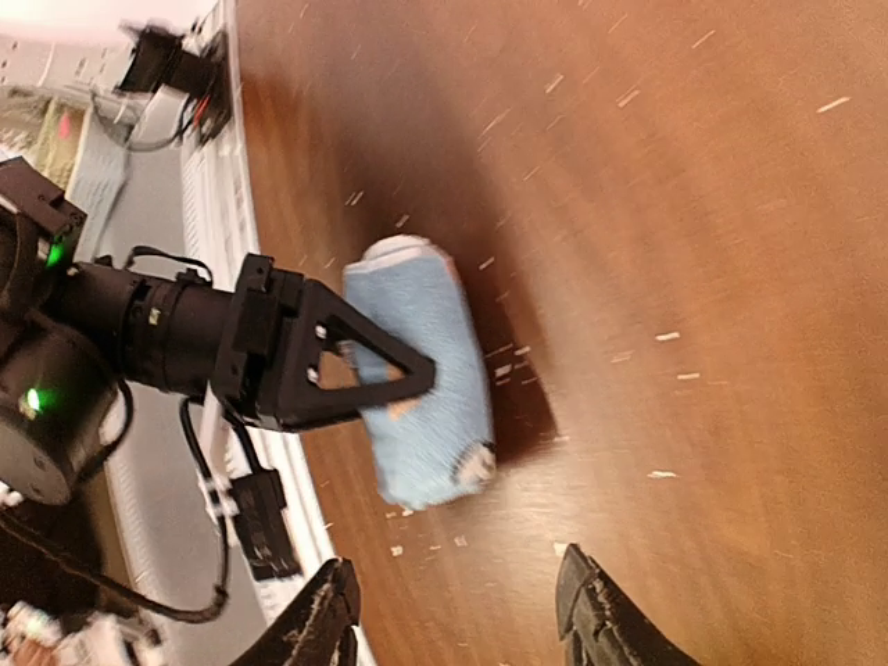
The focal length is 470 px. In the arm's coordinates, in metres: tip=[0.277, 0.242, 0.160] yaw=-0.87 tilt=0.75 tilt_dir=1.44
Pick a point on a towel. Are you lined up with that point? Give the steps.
Towel: pixel (433, 440)
Going straight down, the gripper lands at: (620, 465)
Offset right in the image ≈ -0.079 m
Offset up in the image ≈ 0.016 m
Image right, in the arm's axes = (cos(yaw), sin(yaw)) = (cos(-0.87), sin(-0.87)) = (0.645, -0.764)
Image up, in the arm's axes = (-sin(yaw), cos(yaw)) = (0.764, 0.645)
Move = offset right × image right + offset up × image up = -0.079 × (0.645, -0.764) + 0.016 × (0.764, 0.645) = (-0.039, 0.071) m
Target = tip + move = (0.277, 0.242) + (-0.039, 0.071) = (0.238, 0.313) m
Distance to move = √((-0.039)² + 0.071²) = 0.081 m
Lined up (within 0.02 m)? 0.081 ≥ 0.02, so no
